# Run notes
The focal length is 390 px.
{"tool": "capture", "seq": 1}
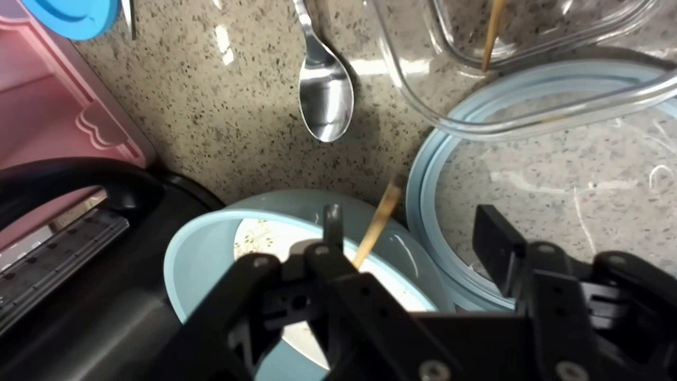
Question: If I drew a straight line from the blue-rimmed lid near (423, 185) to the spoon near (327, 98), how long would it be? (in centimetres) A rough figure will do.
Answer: 9

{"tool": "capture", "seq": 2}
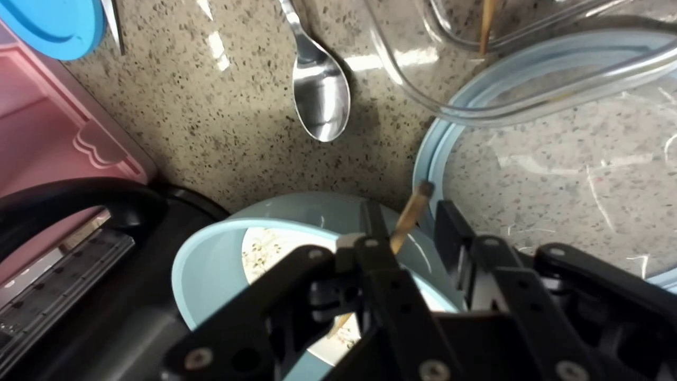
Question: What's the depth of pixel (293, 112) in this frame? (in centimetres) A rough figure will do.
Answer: 27

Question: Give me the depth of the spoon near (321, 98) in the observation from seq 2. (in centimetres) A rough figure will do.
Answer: 23

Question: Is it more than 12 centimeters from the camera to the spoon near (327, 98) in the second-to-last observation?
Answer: Yep

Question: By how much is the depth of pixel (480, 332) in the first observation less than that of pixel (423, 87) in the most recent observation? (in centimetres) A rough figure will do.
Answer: 14

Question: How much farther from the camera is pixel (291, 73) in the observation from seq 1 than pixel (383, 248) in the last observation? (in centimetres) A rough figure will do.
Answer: 14

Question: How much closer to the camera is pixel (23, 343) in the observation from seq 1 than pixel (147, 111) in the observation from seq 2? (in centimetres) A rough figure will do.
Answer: 8

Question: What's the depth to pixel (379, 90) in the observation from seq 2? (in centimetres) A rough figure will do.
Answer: 24

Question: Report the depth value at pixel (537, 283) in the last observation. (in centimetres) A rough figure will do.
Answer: 10

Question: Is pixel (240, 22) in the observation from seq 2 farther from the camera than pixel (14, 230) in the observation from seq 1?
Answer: Nope

